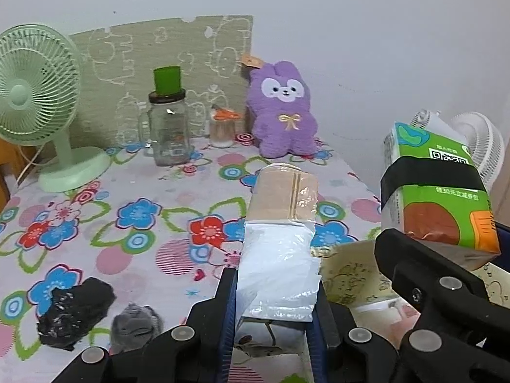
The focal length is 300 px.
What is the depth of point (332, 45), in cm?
63.6
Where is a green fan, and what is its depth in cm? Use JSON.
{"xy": [28, 78], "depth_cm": 31.7}
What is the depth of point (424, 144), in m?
0.132
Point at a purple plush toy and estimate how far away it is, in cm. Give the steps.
Location: (279, 96)
Endpoints: (253, 115), (309, 105)
Span in pixels = √((309 - 253)² + (115 - 105)²) = 57 px
Physical span ≈ 11.6 cm
Depth = focal length · physical span / span in pixels = 300 · 11.6 / 57 = 61.1 cm
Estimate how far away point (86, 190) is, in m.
0.477
